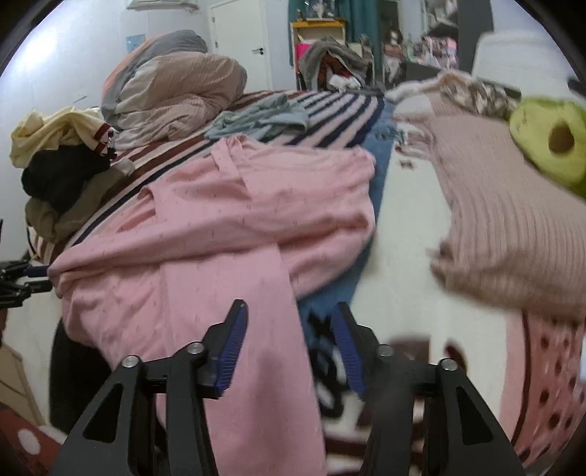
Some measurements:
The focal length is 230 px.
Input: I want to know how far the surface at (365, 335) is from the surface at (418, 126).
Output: 73.2 centimeters.
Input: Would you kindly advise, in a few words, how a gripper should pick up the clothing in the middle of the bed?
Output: Pinch a fabric fold and lift gently
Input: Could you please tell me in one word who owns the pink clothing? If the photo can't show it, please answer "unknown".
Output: Unknown
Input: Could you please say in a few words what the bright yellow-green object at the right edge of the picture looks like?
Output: A rounded, soft-looking yellow-green item
